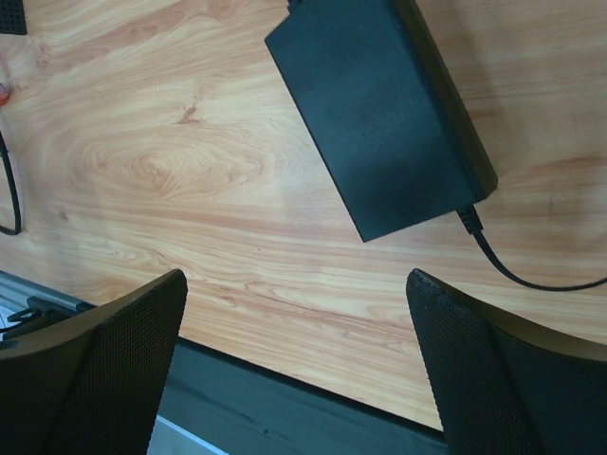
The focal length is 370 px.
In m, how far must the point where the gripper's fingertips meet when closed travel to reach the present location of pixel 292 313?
0.119

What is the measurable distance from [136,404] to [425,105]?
0.134 m

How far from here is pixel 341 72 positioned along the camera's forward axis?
0.145 metres

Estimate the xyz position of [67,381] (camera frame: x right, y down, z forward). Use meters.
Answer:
(-0.046, 0.031, 0.073)

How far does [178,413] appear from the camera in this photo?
40.8cm

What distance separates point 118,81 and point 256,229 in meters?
0.159

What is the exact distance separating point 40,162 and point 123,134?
0.175 m

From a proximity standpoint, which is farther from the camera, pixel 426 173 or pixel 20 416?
pixel 426 173

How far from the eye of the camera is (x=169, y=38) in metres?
0.236

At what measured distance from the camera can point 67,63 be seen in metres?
0.307

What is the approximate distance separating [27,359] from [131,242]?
1.020 feet

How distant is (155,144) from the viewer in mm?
281

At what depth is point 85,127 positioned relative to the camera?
0.326 metres

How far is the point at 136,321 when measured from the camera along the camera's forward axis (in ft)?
0.336

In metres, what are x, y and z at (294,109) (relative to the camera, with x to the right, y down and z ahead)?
(-0.003, -0.065, 0.204)

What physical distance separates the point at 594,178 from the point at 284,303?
19.0cm

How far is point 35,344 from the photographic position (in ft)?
0.233

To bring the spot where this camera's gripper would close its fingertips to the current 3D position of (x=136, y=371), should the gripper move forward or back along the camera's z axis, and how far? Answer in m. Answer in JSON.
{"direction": "back", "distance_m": 0.046}

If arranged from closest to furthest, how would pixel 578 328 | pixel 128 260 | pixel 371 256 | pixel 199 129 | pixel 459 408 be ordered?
pixel 459 408
pixel 578 328
pixel 371 256
pixel 199 129
pixel 128 260

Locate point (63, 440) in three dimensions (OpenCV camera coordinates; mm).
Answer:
(-48, 44, 74)

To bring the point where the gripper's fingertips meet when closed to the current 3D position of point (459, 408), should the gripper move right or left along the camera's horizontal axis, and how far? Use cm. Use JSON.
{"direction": "right", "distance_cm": 4.6}

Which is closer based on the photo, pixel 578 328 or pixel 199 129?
pixel 578 328

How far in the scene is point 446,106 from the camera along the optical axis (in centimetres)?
13.0

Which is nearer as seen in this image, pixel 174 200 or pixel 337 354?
pixel 337 354

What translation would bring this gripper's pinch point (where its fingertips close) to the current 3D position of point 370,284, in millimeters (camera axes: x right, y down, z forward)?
(43, 14, 67)

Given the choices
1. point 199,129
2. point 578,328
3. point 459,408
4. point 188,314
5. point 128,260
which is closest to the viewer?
point 459,408
